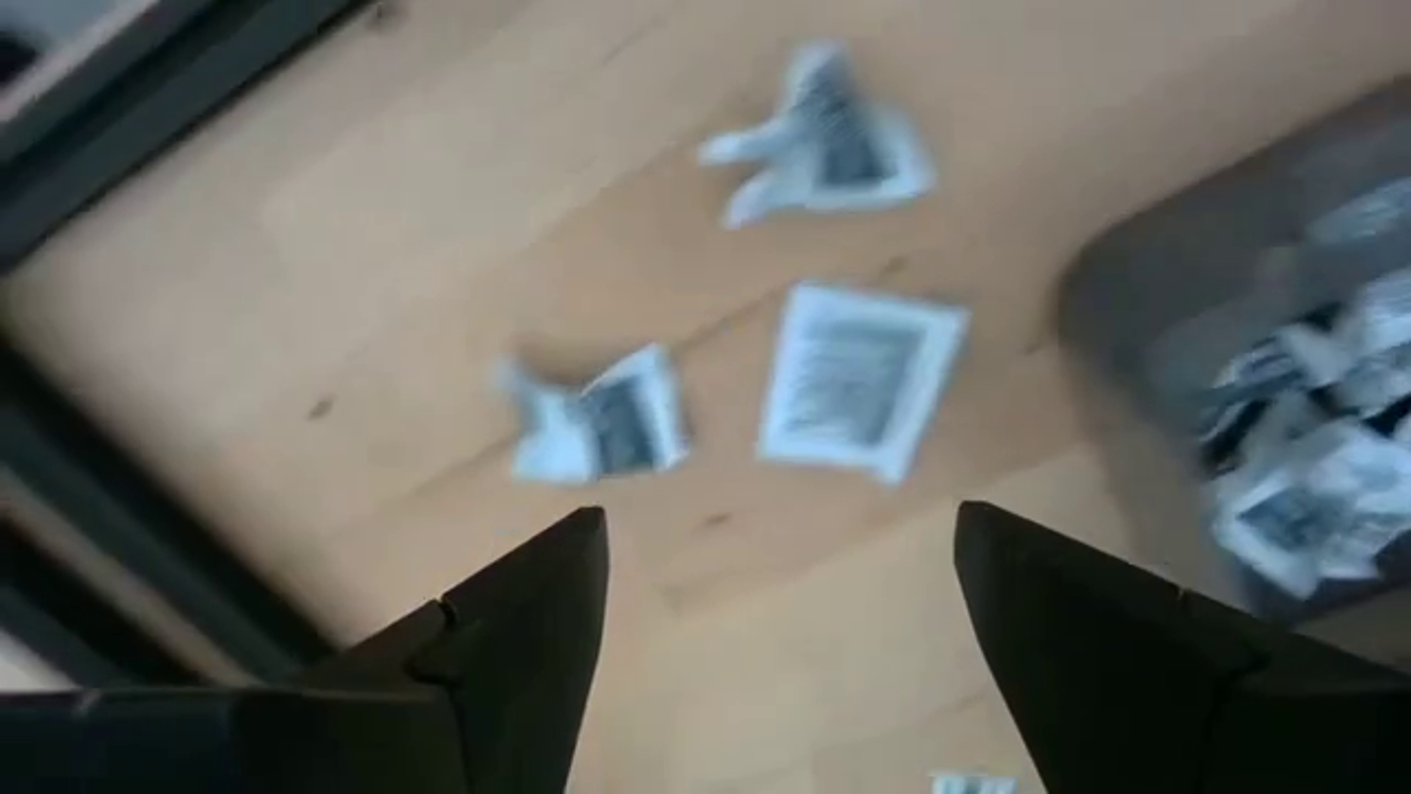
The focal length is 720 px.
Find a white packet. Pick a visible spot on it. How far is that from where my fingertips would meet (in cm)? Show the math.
Where the fingertips would meet: at (777, 529), depth ≈ 11.0 cm
White packet: at (869, 345), depth ≈ 20.6 cm
Forward = object depth − fingertip depth = 20.6 − 11.0 = 9.6 cm
Right of the fingertips ≈ 3.6 cm
Down from the fingertips ≈ -3.6 cm
Total distance = √(forward² + right² + down²) = √(9.6² + 3.6² + (-3.6)²) = 10.9 cm
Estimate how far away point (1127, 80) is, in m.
0.177
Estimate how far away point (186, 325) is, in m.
0.204
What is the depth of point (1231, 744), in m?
0.056
